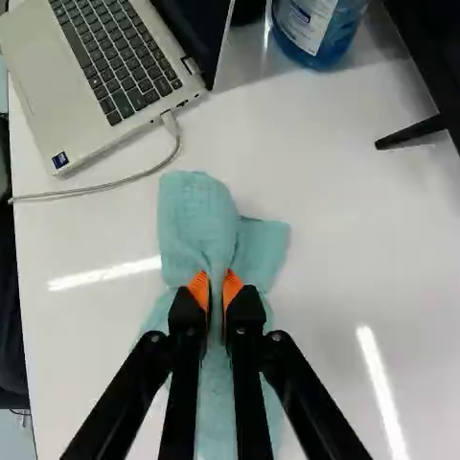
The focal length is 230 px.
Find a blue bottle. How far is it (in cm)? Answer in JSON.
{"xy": [314, 31], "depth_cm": 23.8}
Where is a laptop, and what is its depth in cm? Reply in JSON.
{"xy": [100, 67], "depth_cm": 29.5}
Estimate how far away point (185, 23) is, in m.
0.269
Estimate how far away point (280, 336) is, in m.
0.122
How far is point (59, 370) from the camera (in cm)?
24.2
